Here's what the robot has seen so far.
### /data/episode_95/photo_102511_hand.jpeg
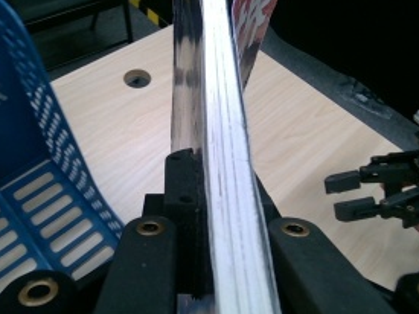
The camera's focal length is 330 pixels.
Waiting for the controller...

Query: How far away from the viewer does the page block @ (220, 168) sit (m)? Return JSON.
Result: {"answer_m": 0.072}
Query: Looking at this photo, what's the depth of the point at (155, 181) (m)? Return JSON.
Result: {"answer_m": 0.480}
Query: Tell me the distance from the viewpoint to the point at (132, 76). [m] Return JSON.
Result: {"answer_m": 0.611}
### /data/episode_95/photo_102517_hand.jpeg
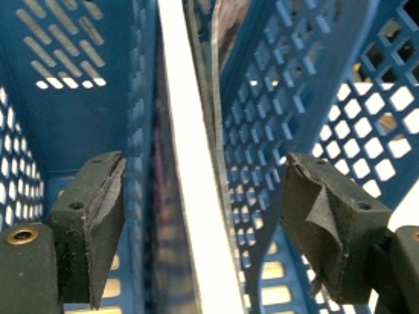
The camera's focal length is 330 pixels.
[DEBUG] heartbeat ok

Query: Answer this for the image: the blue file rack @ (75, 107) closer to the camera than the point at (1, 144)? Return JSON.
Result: {"answer": false}
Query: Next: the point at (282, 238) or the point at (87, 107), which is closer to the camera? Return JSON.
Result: {"answer": "point at (87, 107)"}
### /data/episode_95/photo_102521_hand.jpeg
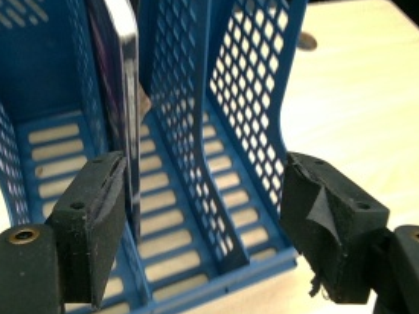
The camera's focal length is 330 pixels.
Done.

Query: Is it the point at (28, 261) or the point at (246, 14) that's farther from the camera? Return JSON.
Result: {"answer": "point at (246, 14)"}
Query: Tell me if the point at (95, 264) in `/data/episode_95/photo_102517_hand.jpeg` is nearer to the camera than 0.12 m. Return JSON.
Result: {"answer": true}
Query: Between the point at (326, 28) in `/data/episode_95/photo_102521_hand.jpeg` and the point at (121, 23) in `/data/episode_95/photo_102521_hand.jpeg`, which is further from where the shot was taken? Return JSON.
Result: {"answer": "point at (326, 28) in `/data/episode_95/photo_102521_hand.jpeg`"}
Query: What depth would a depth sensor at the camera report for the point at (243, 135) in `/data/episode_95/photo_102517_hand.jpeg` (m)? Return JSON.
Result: {"answer_m": 0.254}
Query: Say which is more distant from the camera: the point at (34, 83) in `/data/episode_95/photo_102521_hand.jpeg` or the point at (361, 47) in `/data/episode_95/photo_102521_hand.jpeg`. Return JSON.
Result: {"answer": "point at (361, 47) in `/data/episode_95/photo_102521_hand.jpeg`"}
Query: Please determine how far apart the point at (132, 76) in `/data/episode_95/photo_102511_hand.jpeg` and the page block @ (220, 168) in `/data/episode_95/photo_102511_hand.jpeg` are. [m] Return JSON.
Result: {"answer_m": 0.580}
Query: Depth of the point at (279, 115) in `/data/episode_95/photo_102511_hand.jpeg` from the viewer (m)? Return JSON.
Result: {"answer_m": 0.591}
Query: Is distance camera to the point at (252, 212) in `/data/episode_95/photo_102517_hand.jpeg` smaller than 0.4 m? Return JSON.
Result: {"answer": true}
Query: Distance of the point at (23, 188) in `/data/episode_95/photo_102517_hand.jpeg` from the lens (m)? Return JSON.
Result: {"answer_m": 0.237}
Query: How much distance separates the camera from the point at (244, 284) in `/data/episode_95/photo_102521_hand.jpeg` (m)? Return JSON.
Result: {"answer_m": 0.336}
